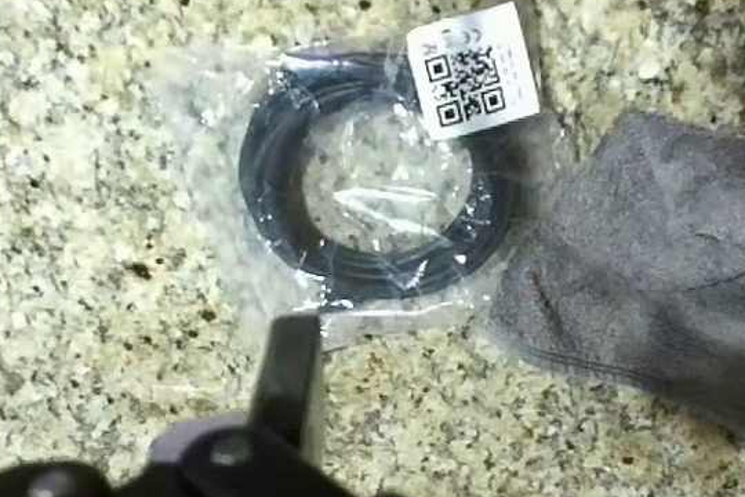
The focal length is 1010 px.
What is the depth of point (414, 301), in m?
0.50
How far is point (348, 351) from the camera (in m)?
0.54
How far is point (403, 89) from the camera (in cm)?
43.8
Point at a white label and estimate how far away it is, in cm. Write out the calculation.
Pixel: (467, 47)
Edges: (457, 17), (486, 129)
Size in the image = sqrt((486 - 457)^2 + (129 - 17)^2) = 116 px
Physical size ≈ 4.9 cm
Depth = focal length * physical size / size in the image = 1010 * 4.9 / 116 = 42.7 cm
